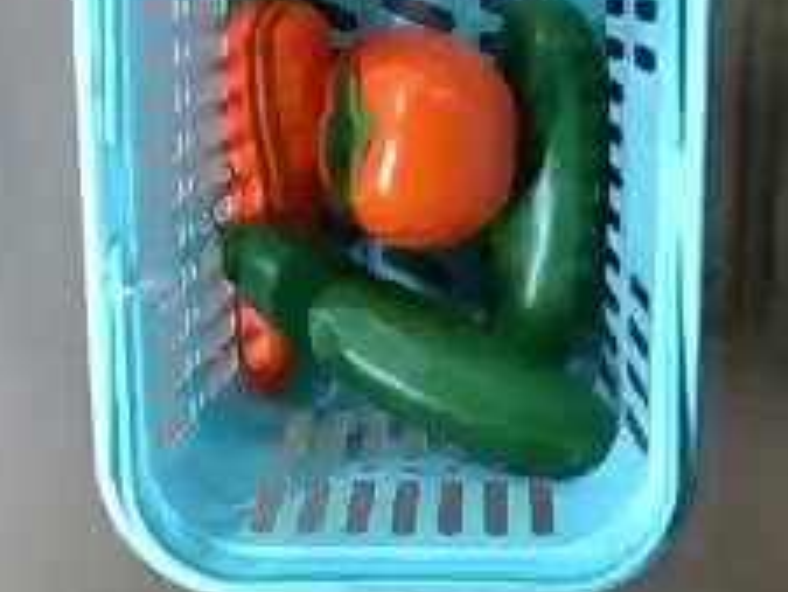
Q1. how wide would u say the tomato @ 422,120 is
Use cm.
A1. It measures about 7.4cm.

